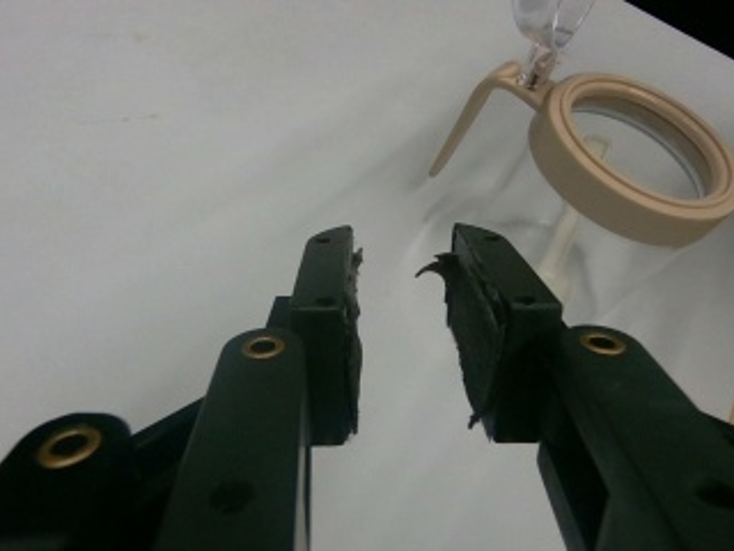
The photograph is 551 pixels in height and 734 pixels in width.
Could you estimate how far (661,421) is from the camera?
5.8 cm

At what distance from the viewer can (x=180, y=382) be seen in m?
0.188

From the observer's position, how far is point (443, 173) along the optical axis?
11.42 inches

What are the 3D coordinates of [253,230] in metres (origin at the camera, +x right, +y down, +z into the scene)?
(-0.053, -0.021, 0.235)

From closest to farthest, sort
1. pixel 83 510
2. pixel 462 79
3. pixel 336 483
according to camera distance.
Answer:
pixel 83 510, pixel 336 483, pixel 462 79

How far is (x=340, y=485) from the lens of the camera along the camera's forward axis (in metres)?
0.180

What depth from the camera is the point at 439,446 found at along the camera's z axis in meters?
0.198

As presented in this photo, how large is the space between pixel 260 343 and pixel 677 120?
208mm

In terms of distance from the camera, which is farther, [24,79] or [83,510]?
[24,79]

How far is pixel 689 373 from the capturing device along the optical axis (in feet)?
0.816

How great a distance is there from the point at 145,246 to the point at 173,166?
5.0 cm

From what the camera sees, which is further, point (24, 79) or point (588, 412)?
point (24, 79)

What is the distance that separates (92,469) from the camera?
54mm

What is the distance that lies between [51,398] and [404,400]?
5.14 inches

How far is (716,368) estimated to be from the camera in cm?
25.5

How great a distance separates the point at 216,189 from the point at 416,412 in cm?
14.1

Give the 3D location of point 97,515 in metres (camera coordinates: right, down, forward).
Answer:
(-0.028, 0.025, 0.051)

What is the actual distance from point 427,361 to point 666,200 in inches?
4.34

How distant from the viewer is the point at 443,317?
23.3 centimetres

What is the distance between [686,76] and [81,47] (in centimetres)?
47.5

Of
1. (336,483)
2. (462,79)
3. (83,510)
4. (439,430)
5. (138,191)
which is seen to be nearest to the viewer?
(83,510)

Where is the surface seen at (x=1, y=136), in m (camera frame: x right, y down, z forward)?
(-0.172, -0.065, 0.232)
